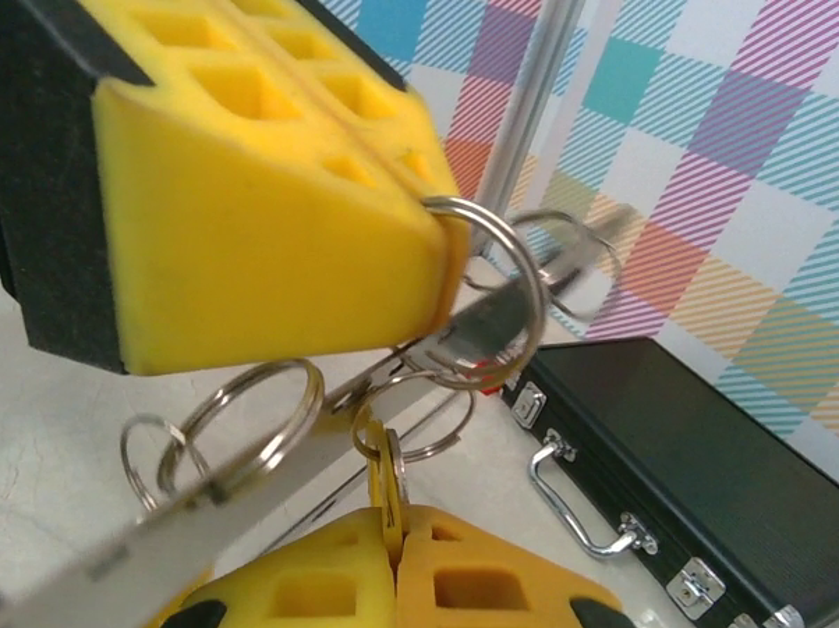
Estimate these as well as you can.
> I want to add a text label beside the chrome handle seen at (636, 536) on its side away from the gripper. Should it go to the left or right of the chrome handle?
right
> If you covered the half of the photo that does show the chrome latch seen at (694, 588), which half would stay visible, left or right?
left
